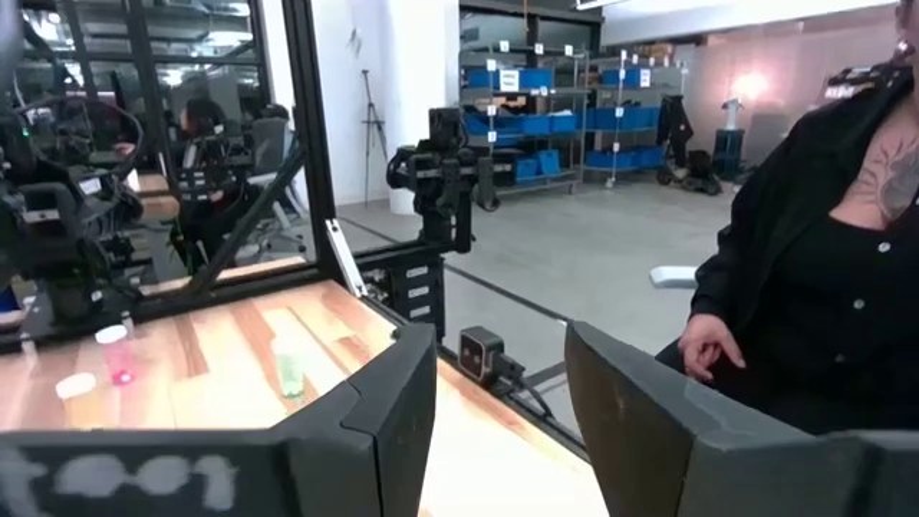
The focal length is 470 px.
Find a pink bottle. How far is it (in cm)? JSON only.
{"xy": [112, 339], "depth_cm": 51.1}
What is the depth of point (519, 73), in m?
4.570
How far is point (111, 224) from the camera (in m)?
0.746
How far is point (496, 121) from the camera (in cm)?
458.8
